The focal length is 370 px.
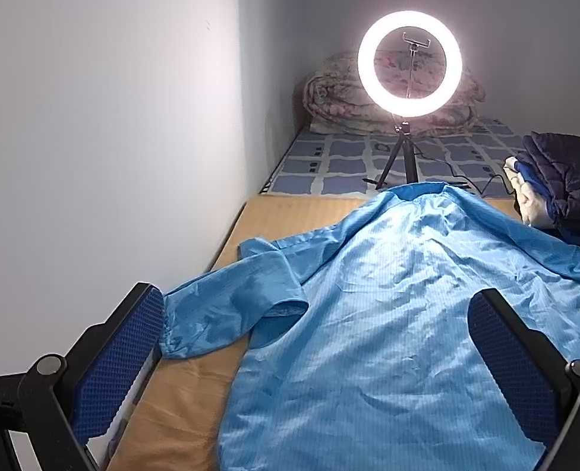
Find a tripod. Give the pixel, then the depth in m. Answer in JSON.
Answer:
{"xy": [410, 71], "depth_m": 0.787}

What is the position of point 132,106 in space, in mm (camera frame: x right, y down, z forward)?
(-211, -164, 429)

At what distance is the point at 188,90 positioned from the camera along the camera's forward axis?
1.874ft

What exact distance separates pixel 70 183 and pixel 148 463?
0.344m

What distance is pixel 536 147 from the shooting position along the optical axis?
686mm

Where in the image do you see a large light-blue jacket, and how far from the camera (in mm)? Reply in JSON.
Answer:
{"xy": [388, 332], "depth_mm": 535}

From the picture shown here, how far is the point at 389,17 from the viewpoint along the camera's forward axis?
71.6cm

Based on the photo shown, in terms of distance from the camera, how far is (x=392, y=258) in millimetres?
689

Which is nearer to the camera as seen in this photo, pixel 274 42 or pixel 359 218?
pixel 359 218

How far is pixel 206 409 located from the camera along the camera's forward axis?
0.444 meters

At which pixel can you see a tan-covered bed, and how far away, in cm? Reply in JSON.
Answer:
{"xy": [186, 380], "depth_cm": 48.2}

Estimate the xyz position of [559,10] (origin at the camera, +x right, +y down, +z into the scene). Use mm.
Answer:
(1456, -1160, 1278)

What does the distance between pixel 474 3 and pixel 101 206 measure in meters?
1.882

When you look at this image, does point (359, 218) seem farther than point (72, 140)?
Yes

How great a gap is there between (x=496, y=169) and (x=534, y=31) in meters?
1.091

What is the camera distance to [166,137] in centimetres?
52.4

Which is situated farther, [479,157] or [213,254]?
[479,157]

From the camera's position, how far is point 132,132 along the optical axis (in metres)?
0.439

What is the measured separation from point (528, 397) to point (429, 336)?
0.483m

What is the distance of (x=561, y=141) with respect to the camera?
681mm
